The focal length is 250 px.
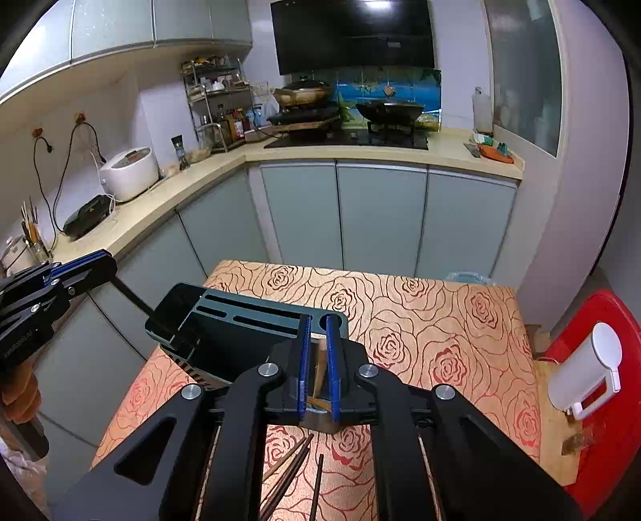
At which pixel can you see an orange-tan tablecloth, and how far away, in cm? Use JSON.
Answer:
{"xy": [421, 320], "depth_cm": 37.6}

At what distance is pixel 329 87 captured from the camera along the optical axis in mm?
978

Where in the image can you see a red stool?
(609, 449)

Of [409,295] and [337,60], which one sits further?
[337,60]

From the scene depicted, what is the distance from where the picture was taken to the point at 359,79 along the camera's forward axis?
1084 mm

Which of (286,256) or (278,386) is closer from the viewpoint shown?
(278,386)

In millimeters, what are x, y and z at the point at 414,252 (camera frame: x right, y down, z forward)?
(433, -49, 1057)

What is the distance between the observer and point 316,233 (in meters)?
1.20

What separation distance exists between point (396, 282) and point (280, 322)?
0.983 ft

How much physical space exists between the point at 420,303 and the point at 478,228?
0.70m

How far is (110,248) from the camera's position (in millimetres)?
521

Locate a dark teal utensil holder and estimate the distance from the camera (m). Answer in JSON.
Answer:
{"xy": [248, 316], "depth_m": 0.215}

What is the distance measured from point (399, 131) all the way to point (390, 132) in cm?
4.6

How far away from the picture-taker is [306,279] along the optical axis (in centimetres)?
48.4

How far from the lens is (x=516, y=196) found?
70.1cm

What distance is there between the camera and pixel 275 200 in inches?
45.43

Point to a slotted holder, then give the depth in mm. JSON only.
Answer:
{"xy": [224, 348], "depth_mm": 250}

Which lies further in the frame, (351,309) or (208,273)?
(208,273)

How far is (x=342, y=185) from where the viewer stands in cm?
98.3

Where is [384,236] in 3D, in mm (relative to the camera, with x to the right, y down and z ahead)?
(294, -118, 1068)

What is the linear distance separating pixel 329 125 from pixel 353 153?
358 millimetres
